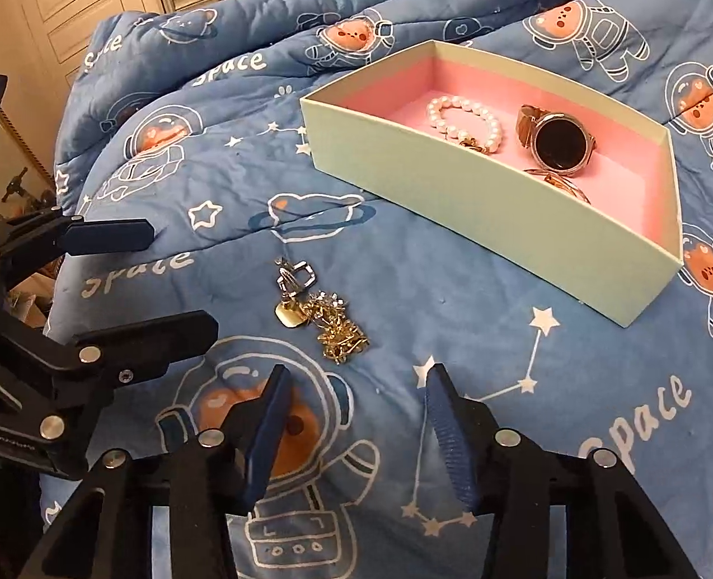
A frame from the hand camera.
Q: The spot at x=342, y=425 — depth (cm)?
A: About 11.5 centimeters
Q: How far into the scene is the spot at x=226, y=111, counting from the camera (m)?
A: About 0.240 meters
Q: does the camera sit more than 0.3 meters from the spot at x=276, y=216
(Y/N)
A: N
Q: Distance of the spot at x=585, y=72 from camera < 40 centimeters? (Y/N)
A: Y
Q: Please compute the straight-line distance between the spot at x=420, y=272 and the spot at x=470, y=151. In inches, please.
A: About 2.3 inches
